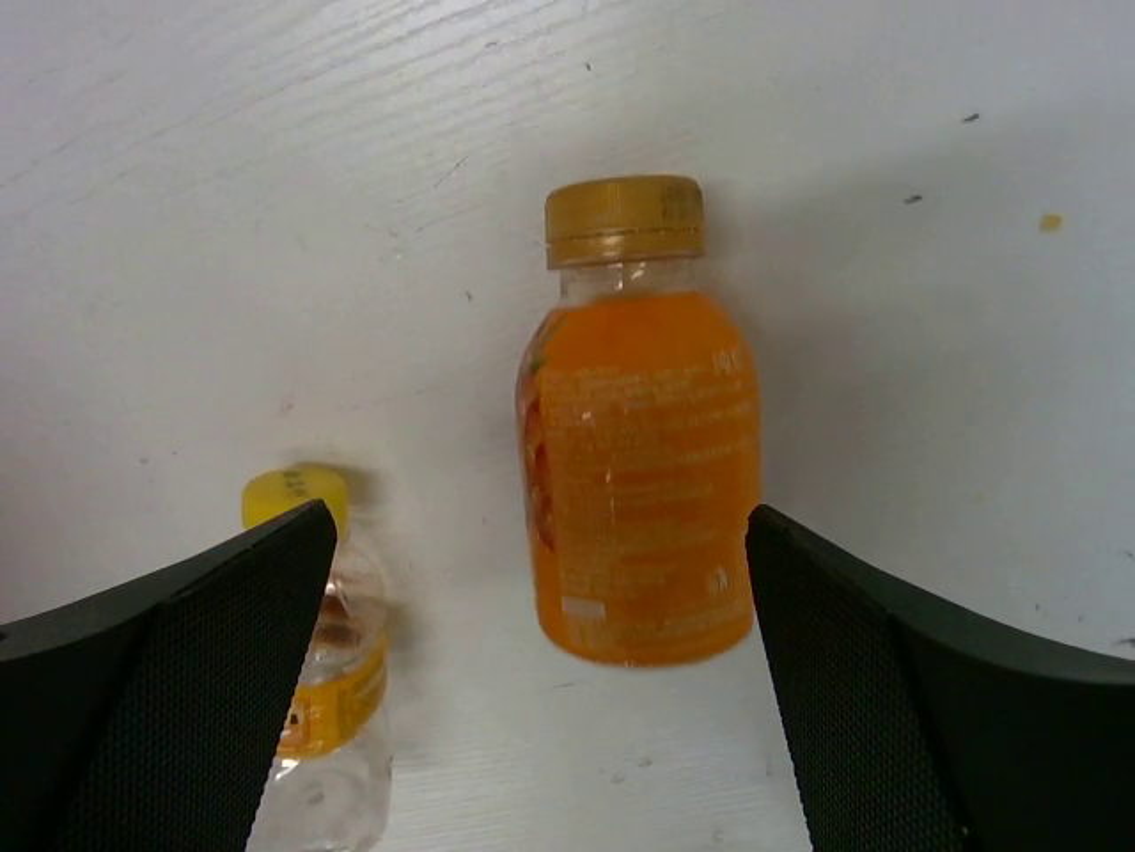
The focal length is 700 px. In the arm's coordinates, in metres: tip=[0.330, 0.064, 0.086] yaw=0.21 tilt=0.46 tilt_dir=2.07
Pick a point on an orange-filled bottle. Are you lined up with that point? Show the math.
Orange-filled bottle: pixel (635, 382)
Where the gripper would land: (551, 475)
Error right in the picture ≈ 0.019 m
Error up in the picture ≈ 0.025 m
Picture right, in the arm's axes = (cos(yaw), sin(yaw)) = (cos(0.21), sin(0.21)) = (0.978, 0.208)
Picture up, in the arm's axes = (-sin(yaw), cos(yaw)) = (-0.208, 0.978)
Move = error right × picture right + error up × picture up = 0.019 × (0.978, 0.208) + 0.025 × (-0.208, 0.978) = (0.013, 0.028) m
Target = tip + move = (0.330, 0.064) + (0.013, 0.028) = (0.343, 0.092) m
Length of the move = √(0.013² + 0.028²) = 0.031 m
Lined up (within 0.02 m)? 0.031 ≥ 0.02, so no
